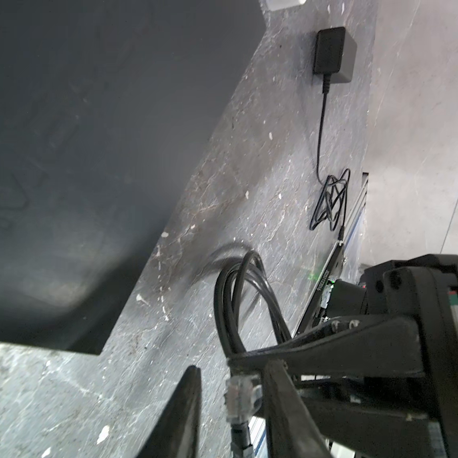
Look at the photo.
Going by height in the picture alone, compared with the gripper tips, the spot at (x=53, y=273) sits higher.
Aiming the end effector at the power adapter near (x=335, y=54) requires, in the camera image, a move up.
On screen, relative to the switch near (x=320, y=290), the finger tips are lower.
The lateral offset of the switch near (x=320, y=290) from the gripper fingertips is 141 mm to the right.
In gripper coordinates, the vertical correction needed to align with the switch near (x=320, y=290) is 185 mm down.
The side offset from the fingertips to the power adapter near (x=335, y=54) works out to 96 mm to the right.
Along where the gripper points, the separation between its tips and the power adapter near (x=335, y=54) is 221 mm.
